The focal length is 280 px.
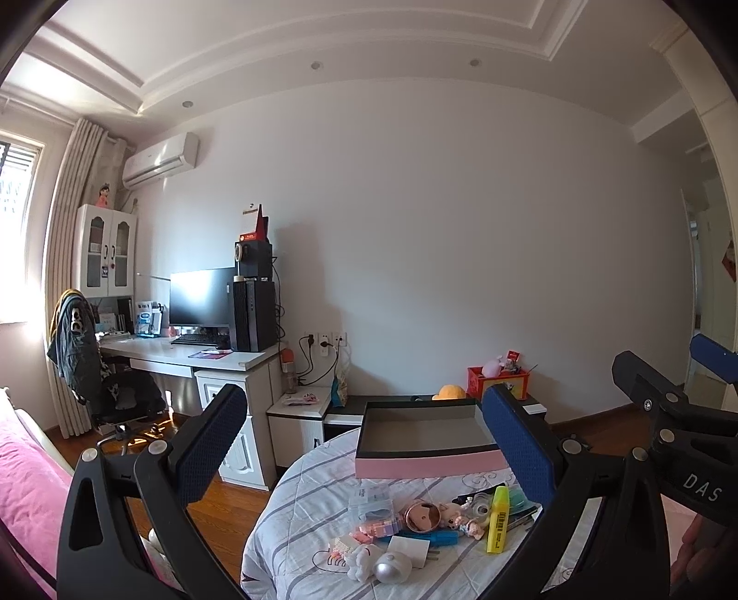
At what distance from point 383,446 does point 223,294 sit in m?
1.406

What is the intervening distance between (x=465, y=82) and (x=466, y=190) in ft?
3.174

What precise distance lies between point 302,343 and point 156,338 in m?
1.167

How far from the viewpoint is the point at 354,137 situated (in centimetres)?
165.0

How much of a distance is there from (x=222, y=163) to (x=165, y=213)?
0.631 m

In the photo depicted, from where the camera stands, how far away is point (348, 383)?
1.672 m

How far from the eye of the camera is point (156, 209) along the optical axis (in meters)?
1.809

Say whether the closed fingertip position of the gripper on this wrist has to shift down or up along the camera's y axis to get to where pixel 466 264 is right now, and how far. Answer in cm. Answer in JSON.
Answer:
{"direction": "up", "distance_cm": 26.9}

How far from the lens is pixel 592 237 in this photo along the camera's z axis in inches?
59.44

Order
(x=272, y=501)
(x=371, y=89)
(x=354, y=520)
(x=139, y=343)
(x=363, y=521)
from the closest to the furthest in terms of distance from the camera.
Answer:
(x=363, y=521) < (x=354, y=520) < (x=272, y=501) < (x=139, y=343) < (x=371, y=89)

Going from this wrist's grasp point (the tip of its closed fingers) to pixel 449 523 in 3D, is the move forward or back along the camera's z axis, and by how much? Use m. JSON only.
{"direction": "forward", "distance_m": 0.153}

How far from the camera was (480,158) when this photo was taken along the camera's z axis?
1579 mm

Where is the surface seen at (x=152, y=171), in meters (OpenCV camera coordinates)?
(-1.720, -1.079, 1.667)

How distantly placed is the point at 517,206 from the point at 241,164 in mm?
1914

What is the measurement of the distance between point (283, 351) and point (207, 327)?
1.707 ft

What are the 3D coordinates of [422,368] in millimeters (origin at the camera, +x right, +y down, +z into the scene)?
(356, 385, 1633)

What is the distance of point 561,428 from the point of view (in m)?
1.525

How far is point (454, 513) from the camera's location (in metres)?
0.288

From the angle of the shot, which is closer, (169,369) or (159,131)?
(169,369)

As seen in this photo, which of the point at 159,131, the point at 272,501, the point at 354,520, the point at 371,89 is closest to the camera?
the point at 354,520

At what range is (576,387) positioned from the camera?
1.541m

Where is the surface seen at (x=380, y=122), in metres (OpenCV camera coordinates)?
(0.121, -1.222, 1.632)

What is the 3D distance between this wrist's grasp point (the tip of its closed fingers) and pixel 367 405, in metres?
0.568

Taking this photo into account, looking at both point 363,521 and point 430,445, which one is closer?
point 363,521

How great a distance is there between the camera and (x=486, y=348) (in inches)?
62.98

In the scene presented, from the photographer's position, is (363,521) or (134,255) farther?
(134,255)

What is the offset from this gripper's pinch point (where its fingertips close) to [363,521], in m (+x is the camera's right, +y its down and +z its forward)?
(0.001, 0.251, 0.163)
